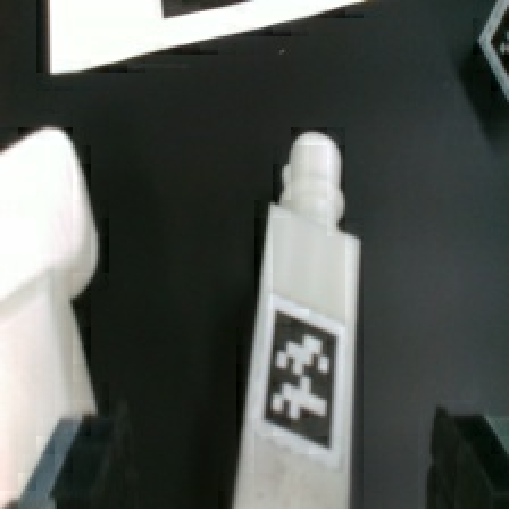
To grasp the square black-and-white tag located at (x=301, y=394), what opening width is needed in inches? Roughly is fine.
=> 1 inch
